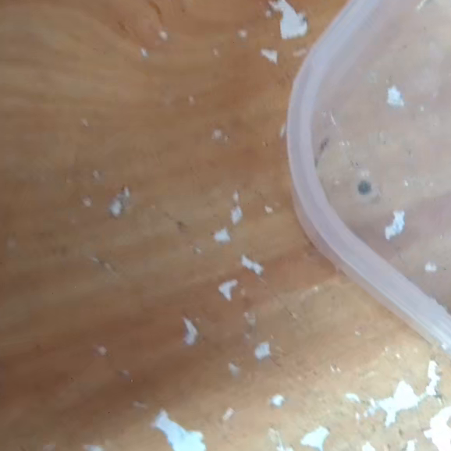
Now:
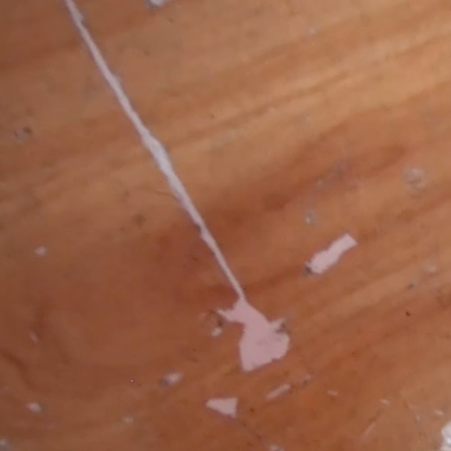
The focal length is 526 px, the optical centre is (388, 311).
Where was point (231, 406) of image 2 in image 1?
[274, 56]
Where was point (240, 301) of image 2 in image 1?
[282, 0]
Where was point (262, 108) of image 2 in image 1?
out of view
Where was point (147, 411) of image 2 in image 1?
[227, 50]
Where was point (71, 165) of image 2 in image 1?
out of view
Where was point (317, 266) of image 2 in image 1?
out of view
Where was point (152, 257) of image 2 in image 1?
out of view
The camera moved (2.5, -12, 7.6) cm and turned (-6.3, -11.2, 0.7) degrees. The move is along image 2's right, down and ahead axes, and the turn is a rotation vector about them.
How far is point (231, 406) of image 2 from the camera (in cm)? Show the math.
Match in image 1: (274, 56)
Lens distortion: small, but non-square pixels can throw off triangulation
Depth by eye: about 10.2 cm
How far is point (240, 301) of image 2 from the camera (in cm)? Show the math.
Match in image 1: (282, 0)
Lens distortion: small, but non-square pixels can throw off triangulation
Depth by eye: about 10.0 cm
